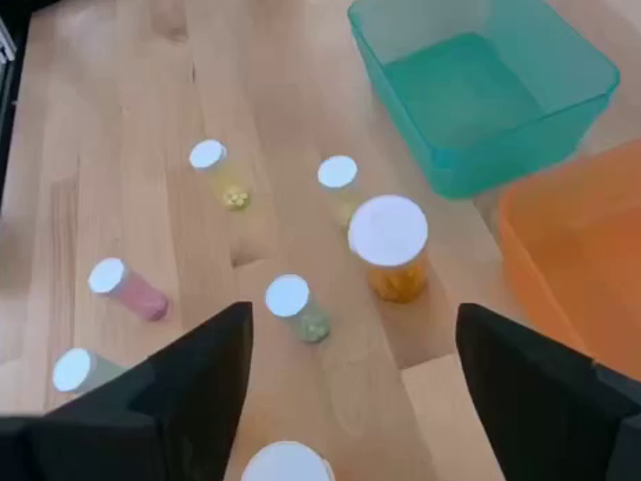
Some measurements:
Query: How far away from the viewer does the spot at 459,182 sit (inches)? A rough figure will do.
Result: The camera is 12 inches from the spot at 459,182.
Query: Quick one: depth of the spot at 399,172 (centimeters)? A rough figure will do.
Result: About 35 centimeters.
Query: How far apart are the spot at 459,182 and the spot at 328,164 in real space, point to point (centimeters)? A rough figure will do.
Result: Close to 9 centimeters.
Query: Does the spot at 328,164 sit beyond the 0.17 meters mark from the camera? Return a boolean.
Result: true
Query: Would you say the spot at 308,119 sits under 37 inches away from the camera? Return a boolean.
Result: true
